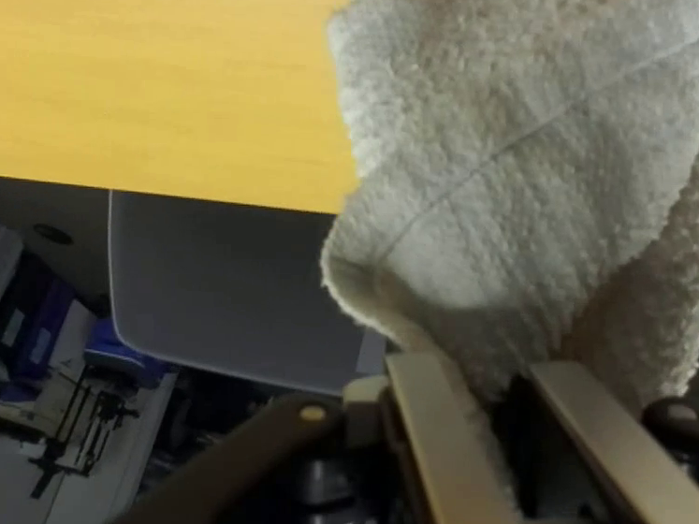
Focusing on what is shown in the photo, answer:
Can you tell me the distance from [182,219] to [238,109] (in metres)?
0.256

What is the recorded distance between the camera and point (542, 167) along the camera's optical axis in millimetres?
133

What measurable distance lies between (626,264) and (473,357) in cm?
3.5

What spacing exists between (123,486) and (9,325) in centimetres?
227.9

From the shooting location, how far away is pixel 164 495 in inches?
3.65

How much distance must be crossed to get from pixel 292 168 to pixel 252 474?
0.598 metres

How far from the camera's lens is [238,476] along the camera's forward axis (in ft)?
0.318

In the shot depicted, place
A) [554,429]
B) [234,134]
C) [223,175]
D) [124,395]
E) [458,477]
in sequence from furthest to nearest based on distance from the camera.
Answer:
[124,395]
[223,175]
[234,134]
[554,429]
[458,477]

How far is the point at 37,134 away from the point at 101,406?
4.918 meters

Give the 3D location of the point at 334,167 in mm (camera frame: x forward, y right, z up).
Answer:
(664, -15, 91)

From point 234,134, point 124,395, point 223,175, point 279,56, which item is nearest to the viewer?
point 279,56

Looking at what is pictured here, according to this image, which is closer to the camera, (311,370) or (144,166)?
(144,166)

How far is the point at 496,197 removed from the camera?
135mm

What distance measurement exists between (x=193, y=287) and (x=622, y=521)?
77.8cm

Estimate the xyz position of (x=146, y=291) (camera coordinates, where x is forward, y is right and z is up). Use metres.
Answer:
(0.836, -0.250, -0.036)

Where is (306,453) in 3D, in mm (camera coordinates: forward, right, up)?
(107, -7, -30)

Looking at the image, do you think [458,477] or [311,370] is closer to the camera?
[458,477]

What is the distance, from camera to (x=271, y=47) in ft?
1.743

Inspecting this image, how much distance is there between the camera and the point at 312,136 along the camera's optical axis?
24.58 inches

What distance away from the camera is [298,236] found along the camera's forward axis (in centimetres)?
83.9

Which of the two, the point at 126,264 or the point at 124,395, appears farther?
the point at 124,395

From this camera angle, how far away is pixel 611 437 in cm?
10.8

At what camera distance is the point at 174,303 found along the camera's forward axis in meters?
0.838
